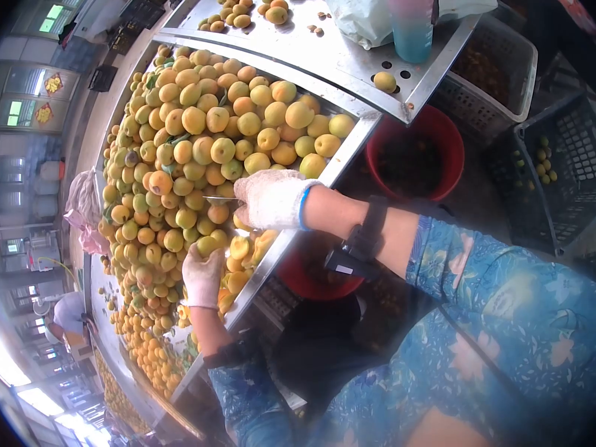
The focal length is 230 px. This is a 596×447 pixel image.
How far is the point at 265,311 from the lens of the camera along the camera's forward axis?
0.61 metres

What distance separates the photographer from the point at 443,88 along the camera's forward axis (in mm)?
447

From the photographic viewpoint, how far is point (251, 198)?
27.5cm

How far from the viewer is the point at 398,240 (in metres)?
0.23

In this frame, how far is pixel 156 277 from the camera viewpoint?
0.51 metres

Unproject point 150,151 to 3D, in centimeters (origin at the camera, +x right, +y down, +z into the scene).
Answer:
(-30.7, -14.7, 39.2)

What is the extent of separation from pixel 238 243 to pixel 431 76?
461mm

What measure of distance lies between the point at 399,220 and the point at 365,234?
0.134ft

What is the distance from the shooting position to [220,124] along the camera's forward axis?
36.2 cm

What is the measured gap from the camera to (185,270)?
13.79 inches

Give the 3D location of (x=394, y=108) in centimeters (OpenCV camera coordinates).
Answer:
(14.1, -16.9, 28.7)

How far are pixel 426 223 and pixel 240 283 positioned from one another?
1.171 ft

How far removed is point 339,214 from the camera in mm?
236

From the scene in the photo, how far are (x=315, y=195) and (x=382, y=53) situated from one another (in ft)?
1.09

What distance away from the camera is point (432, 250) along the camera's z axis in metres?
0.21

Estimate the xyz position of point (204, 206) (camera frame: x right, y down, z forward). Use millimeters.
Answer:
(-194, -35, 454)

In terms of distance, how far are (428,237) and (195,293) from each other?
1.080ft
